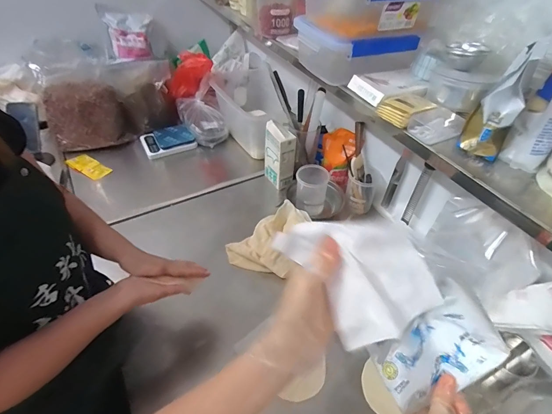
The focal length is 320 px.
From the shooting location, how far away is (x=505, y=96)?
1.390 feet

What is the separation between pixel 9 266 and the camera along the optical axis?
0.50 metres

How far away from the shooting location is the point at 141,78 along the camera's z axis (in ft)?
3.97

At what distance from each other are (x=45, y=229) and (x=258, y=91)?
0.98 meters

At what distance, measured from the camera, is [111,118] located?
47.58 inches

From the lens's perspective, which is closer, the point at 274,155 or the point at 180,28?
the point at 274,155

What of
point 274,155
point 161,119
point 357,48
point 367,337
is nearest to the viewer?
point 367,337

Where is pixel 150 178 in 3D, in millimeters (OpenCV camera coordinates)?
(-436, -102, 1195)

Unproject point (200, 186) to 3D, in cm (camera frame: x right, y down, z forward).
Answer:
(-27.7, -7.7, 124.8)

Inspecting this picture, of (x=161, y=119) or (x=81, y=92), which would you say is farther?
(x=161, y=119)

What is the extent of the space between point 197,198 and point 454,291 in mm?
851

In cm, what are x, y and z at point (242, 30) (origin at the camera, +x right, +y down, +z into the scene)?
(-13.5, -73.6, 136.5)

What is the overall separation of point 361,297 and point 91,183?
1.06 metres

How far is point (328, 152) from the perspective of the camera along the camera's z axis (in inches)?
41.43

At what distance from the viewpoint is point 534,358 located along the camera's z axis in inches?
25.71

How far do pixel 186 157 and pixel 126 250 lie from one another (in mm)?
647

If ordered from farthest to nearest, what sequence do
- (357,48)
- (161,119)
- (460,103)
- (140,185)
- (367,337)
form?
1. (161,119)
2. (140,185)
3. (357,48)
4. (460,103)
5. (367,337)

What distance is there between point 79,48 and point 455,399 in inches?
57.32

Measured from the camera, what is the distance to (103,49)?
1245 millimetres

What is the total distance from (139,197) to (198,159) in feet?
0.80

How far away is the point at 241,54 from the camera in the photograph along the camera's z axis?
4.511 feet

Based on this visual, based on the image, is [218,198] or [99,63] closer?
[218,198]

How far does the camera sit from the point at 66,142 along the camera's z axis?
1.17 metres
